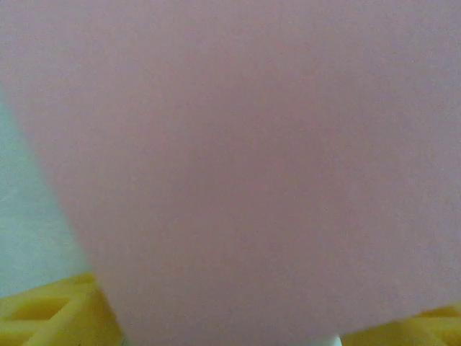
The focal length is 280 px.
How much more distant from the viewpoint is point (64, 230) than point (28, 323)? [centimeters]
By about 3.8 cm.
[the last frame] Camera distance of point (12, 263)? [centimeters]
Looks like 9.3 cm.
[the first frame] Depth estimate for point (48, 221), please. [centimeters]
About 9.7 cm from the camera.
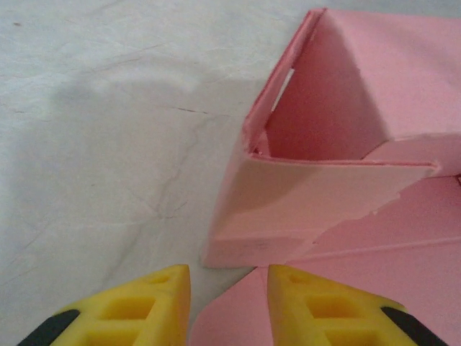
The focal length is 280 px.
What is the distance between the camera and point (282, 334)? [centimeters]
It's roughly 7.3 cm from the lens.
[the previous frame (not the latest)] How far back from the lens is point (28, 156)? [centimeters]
Estimated at 9.9 cm.
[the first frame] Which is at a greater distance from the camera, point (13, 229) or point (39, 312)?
That's point (13, 229).
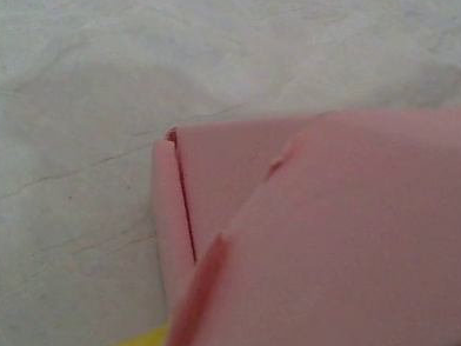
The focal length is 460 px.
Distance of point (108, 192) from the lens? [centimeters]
Approximately 17.9 cm.
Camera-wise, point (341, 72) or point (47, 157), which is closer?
Looks like point (47, 157).
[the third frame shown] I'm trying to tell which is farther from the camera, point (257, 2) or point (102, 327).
Point (257, 2), I'd say.
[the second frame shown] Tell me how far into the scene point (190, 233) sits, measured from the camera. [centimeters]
It's 13.8 cm away.
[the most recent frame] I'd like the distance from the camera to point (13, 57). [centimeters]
Roughly 20.2 cm from the viewpoint.
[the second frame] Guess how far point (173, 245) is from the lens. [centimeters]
Approximately 13.5 cm.
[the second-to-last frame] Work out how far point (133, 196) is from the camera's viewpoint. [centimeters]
14.2 cm from the camera.
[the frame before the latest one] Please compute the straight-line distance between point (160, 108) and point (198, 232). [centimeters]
It's about 7.9 cm.
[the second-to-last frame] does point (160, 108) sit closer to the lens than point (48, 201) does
no
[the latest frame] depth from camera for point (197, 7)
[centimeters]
Depth: 24.5 cm.
